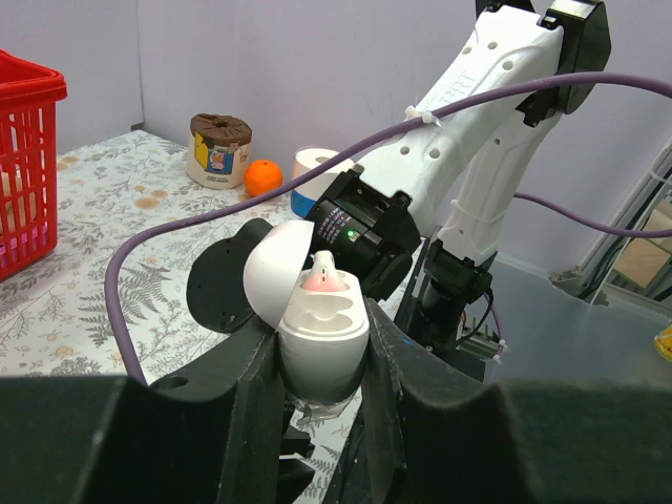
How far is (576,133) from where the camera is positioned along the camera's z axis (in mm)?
688

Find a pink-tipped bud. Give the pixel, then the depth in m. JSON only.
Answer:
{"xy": [320, 277], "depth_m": 0.128}

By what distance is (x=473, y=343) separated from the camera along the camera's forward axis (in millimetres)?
595

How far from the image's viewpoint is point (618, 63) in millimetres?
622

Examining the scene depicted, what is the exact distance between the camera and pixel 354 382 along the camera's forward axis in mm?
119

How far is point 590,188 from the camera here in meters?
0.720

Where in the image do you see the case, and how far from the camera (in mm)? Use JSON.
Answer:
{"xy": [315, 326], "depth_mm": 114}

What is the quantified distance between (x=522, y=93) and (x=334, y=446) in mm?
370

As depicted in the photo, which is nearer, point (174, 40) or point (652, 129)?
point (652, 129)

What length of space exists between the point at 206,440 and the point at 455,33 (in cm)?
77.8

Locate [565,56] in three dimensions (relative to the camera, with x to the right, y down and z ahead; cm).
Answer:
(18.2, -15.3, 31.1)

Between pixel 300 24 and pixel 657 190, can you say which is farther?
pixel 300 24

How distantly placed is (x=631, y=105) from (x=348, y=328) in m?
0.756

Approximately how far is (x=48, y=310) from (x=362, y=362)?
51.2cm

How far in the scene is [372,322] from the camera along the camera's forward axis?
12.3 centimetres

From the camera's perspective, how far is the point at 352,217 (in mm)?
298

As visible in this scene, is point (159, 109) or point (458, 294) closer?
point (458, 294)

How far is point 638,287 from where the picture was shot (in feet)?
2.810

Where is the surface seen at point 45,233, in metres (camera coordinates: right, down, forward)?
(-0.373, -0.029, 0.539)
